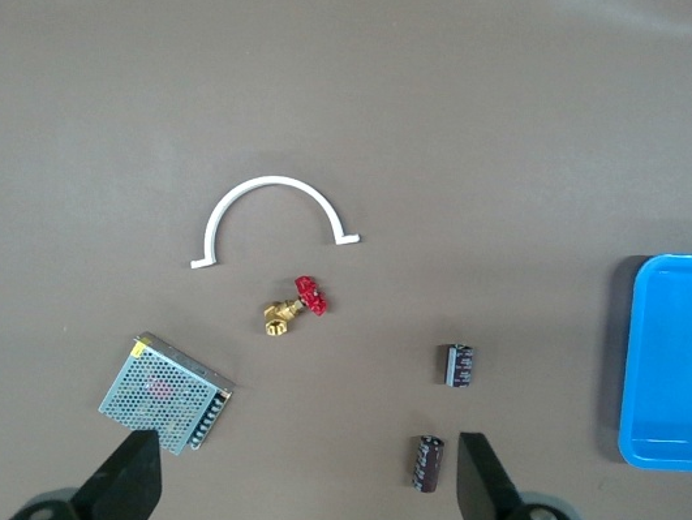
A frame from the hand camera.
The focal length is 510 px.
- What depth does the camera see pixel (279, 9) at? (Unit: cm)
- 59.3 centimeters
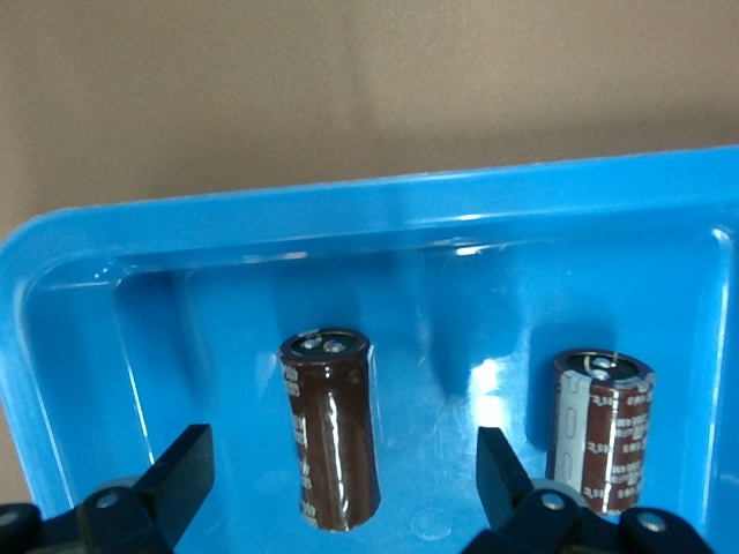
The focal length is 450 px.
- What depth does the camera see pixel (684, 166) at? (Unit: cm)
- 11.4 centimeters
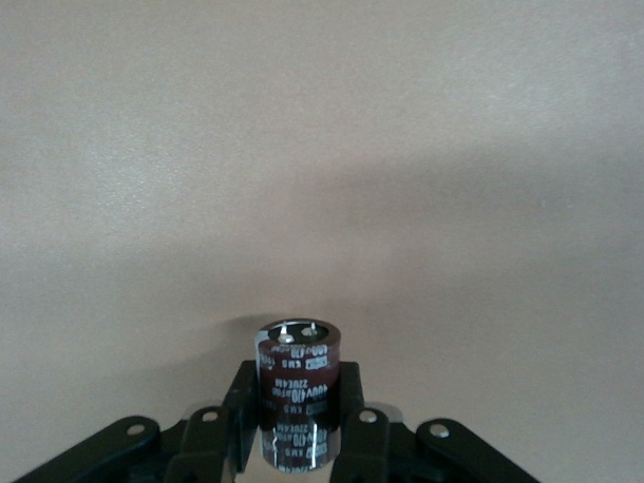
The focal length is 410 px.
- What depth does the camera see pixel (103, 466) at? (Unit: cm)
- 9.6 centimeters
